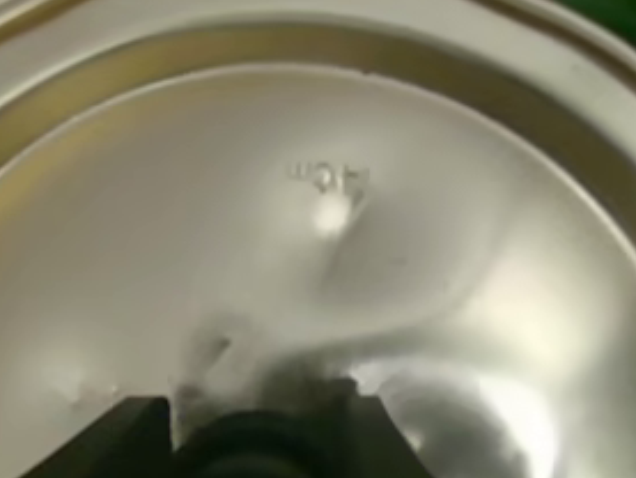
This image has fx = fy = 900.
Along the camera's viewing axis, the lid at <494, 242> is 141 mm out.
The distance from the camera to pixel <125, 102> is 142 mm.
The distance separating pixel <276, 318> and the lid at <494, 242> is roughly 37 mm.
Pixel <460, 207> lies at a distance from pixel <382, 139> of about 16 mm.
The photo places pixel <276, 318> at a depth of 143 mm.
The distance from the camera to pixel <324, 226> is 142 mm.
Pixel <164, 67> lies at roughly 140 mm from the camera.
Relative to the camera, pixel <460, 207> sits at a depth of 141 mm.
